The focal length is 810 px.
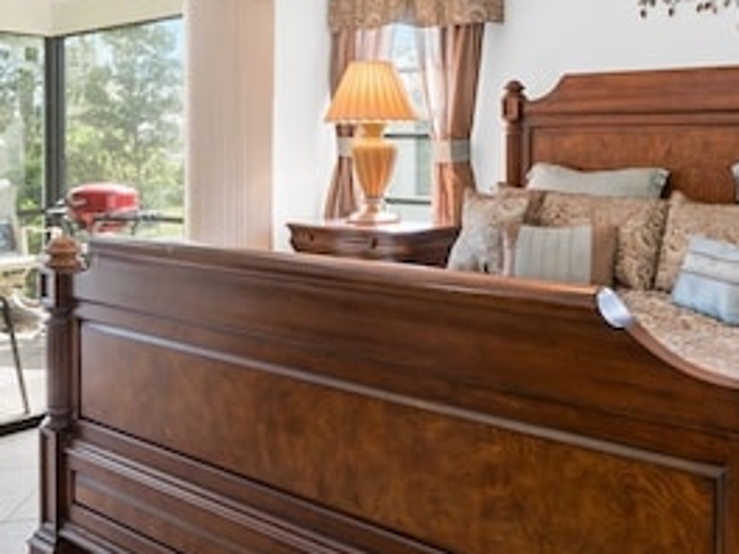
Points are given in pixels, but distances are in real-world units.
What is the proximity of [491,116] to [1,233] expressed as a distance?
7.74 feet

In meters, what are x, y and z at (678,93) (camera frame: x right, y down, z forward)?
(1.37, -0.80, 3.31)

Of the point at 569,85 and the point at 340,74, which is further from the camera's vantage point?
the point at 340,74

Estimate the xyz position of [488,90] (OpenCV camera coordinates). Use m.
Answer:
(0.65, -1.00, 4.17)

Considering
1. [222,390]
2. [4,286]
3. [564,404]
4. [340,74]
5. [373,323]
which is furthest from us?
[340,74]

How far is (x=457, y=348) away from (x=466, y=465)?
226 mm

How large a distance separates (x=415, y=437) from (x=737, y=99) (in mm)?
2303

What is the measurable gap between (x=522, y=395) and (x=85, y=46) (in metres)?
3.30

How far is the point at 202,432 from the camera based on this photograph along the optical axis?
2186 mm

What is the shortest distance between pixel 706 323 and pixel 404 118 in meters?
1.97

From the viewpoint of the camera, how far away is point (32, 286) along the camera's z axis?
160 inches

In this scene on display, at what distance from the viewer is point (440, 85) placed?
168 inches

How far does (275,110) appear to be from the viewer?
15.1 ft

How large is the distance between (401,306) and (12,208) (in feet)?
9.22

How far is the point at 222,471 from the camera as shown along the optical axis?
7.05ft

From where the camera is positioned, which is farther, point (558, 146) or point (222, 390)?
point (558, 146)

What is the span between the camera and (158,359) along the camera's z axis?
7.53 ft

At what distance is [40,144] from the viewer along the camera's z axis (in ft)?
12.9

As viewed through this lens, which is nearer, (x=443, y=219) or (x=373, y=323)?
(x=373, y=323)

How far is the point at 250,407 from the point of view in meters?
2.04

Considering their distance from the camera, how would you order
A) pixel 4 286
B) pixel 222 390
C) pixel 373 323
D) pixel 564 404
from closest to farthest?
1. pixel 564 404
2. pixel 373 323
3. pixel 222 390
4. pixel 4 286

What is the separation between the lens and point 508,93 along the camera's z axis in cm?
392

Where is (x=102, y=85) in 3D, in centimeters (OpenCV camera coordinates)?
(-129, -97, 411)
